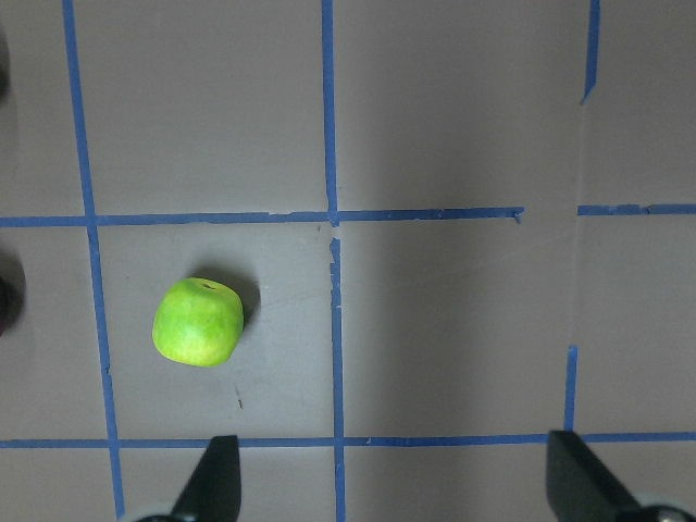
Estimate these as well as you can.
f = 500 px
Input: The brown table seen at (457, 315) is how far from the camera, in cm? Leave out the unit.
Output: 50.9
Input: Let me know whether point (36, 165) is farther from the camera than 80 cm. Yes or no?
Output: no
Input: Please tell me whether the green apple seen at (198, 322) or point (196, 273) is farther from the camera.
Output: point (196, 273)
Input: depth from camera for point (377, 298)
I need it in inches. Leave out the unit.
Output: 20.0
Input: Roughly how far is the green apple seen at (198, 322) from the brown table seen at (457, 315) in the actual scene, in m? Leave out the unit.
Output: 0.250
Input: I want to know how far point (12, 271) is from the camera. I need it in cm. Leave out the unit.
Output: 50.9
